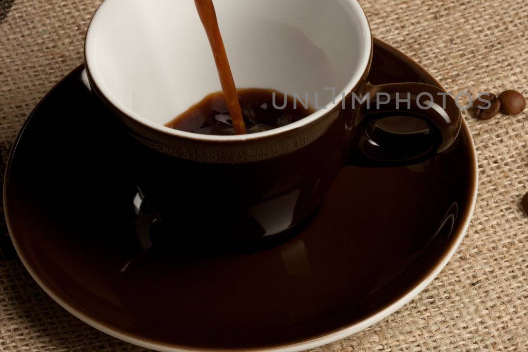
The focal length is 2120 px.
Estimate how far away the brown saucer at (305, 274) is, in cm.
66.7
